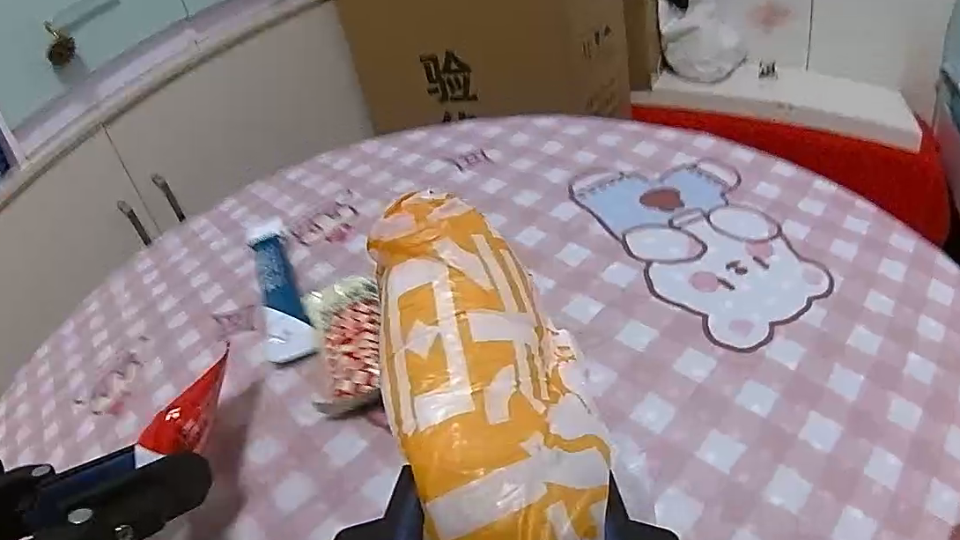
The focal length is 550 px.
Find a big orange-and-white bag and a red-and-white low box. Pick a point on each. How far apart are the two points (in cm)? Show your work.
Big orange-and-white bag: at (488, 404), depth ≈ 11.1 cm
Red-and-white low box: at (787, 131), depth ≈ 97.2 cm
Difference in the image plane ≈ 75.8 cm
Depth difference = 97.2 - 11.1 = 86.1 cm
Distance = √(difference in the image plane² + depth difference²) = √(75.8² + 86.1²) = 114.7 cm
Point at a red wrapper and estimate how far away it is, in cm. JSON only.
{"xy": [188, 413], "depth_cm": 14.7}
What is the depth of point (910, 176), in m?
0.880
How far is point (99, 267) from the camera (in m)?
0.624
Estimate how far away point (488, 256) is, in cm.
13.1
